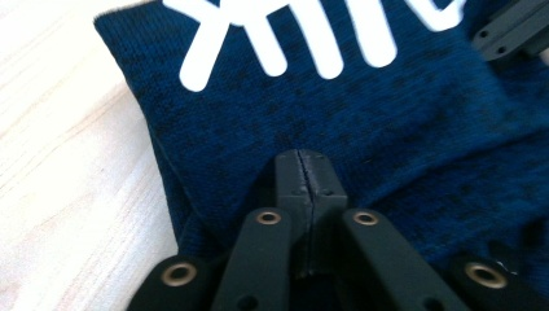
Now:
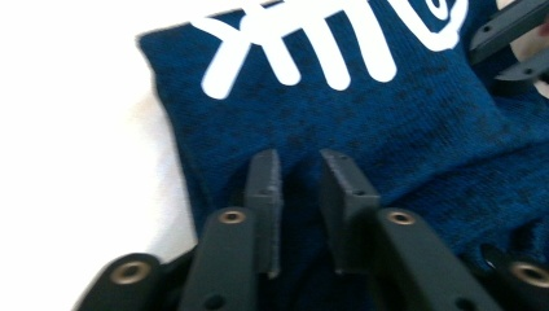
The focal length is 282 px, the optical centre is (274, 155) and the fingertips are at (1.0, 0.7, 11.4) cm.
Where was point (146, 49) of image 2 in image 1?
[109, 34]
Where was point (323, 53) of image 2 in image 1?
[312, 36]
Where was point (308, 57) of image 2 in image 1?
[296, 41]
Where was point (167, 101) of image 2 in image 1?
[139, 95]
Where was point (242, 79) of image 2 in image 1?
[223, 67]
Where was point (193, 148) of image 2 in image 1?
[173, 148]
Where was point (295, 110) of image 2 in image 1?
[283, 104]
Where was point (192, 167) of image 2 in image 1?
[173, 170]
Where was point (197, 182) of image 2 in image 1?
[179, 185]
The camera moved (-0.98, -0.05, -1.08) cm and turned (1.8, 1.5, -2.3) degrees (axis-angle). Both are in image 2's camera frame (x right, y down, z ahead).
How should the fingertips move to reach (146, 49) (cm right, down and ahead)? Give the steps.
Match in image 1: (109, 34)
Lens distortion: small
With the camera's turn undone = (109, 34) rotated by (-1.8, -1.5, 2.3) degrees = (106, 36)
Shift in x = 106 − 146 = -40 px
Pixels from centre = 106 − 274 = -168 px
Depth = (focal length × move right − pixels from centre × move ahead) ÷ shift = (282 × (-0.98) − (-168) × (-1.08)) ÷ (-40) = (-276.36 − 181.44) ÷ (-40) = -457.8 ÷ (-40) = 11.4 cm
Right of the camera = (x − centre x) × depth ÷ focal length = (146 − 274) × 11.4 ÷ 282 = -5.2 cm
Down from the camera = (y − centre y) × depth ÷ focal length = (49 − 155) × 11.4 ÷ 282 = -4.3 cm
Offset = (right, down, depth) − fingertips = (-5.2, -4.3, 11.4) − (1.0, 0.7, 11.4) = (-6.2, -5.0, 0.0) cm
Would the fingertips close on that exact spot? no
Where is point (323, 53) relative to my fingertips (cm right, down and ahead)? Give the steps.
Match in image 1: (312, 36)
Lens distortion: small
With the camera's turn undone = (312, 36) rotated by (-1.8, -1.5, 2.3) degrees = (309, 48)
Shift in x = 309 − 323 = -14 px
Pixels from centre = 309 − 274 = 35 px
Depth = (focal length × move right − pixels from centre × move ahead) ÷ shift = (282 × (-0.98) − 35 × (-1.08)) ÷ (-14) = (-276.36 − (-37.8)) ÷ (-14) = -238.56 ÷ (-14) = 17.0 cm
Right of the camera = (x − centre x) × depth ÷ focal length = (323 − 274) × 17.0 ÷ 282 = 3.0 cm
Down from the camera = (y − centre y) × depth ÷ focal length = (53 − 155) × 17.0 ÷ 282 = -6.1 cm
Offset = (right, down, depth) − fingertips = (3.0, -6.1, 17.0) − (1.0, 0.7, 11.4) = (2.0, -6.8, 5.6) cm
Would the fingertips close on that exact spot? no
